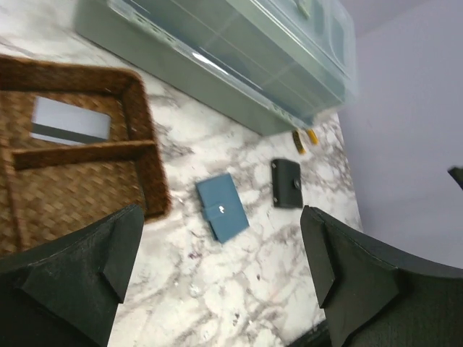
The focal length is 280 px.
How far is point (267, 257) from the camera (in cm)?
55.1
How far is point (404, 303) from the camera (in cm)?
6.2
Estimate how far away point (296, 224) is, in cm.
63.0
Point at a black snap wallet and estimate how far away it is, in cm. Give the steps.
Pixel: (285, 170)
Edge pixels: (285, 159), (288, 207)
Span in the image = √((288 - 285)² + (207 - 159)²) = 48 px
True span ≈ 10.4 cm
Depth = focal length × true span / span in the image = 280 × 10.4 / 48 = 60.7 cm
